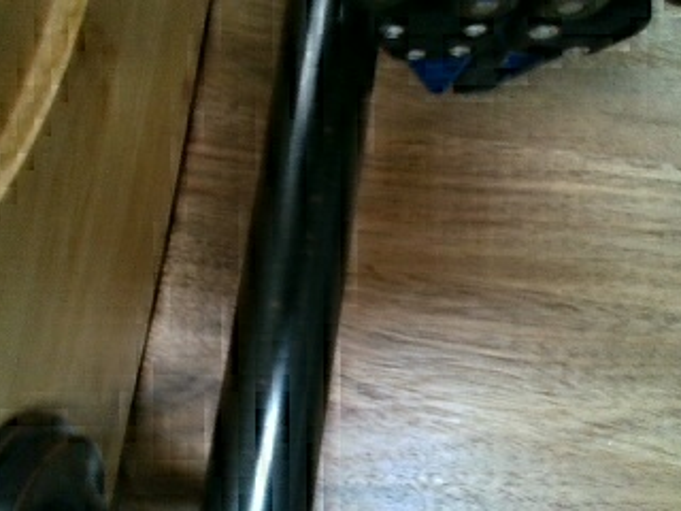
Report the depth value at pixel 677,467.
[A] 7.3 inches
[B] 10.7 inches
[A] 7.3 inches
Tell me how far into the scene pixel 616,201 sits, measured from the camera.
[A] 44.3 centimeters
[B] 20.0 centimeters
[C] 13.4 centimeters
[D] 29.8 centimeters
[B] 20.0 centimeters
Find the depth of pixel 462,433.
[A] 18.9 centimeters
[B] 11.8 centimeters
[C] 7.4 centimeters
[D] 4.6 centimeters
[A] 18.9 centimeters
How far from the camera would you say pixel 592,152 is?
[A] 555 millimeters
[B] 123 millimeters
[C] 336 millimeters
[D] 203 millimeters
[D] 203 millimeters
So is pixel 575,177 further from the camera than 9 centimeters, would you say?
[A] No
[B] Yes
[B] Yes
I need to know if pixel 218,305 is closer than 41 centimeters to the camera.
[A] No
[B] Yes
[B] Yes
